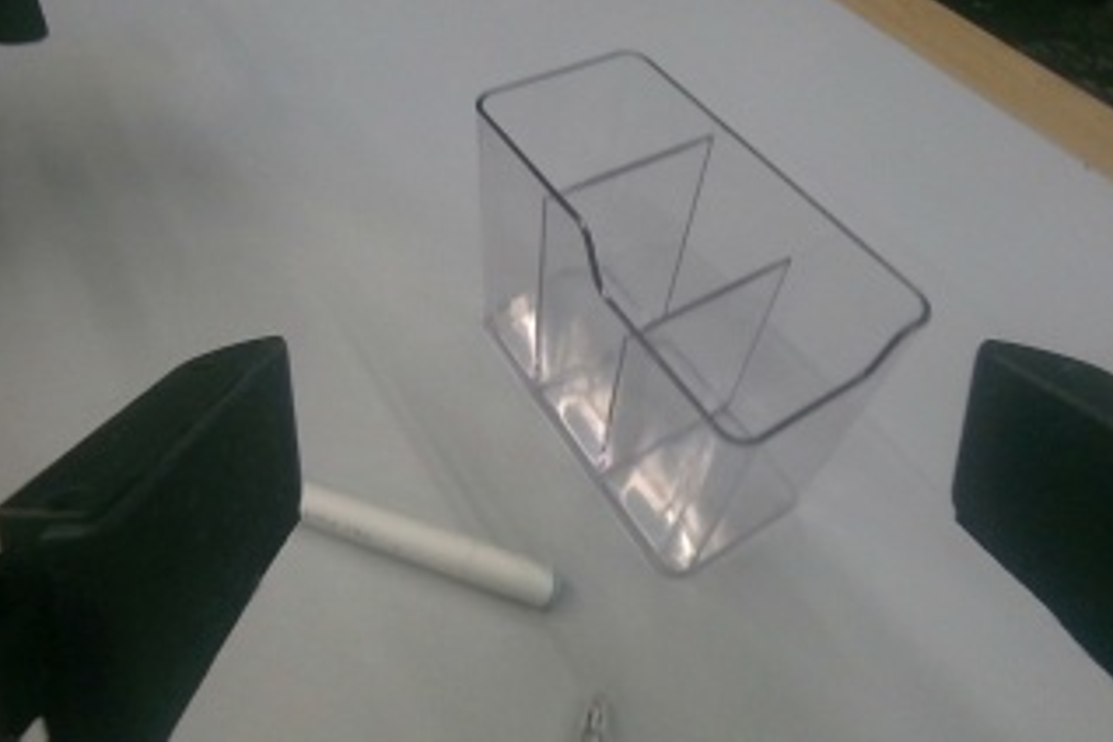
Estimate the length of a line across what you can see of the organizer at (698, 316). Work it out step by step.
Actual span ≈ 11.2 cm
Edge pixels: (543, 410), (759, 158)
Apparent span = √((759 − 543)² + (410 − 158)²) = 332 px
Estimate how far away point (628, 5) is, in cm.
46.7
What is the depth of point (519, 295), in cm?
25.4
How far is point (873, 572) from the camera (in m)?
0.25
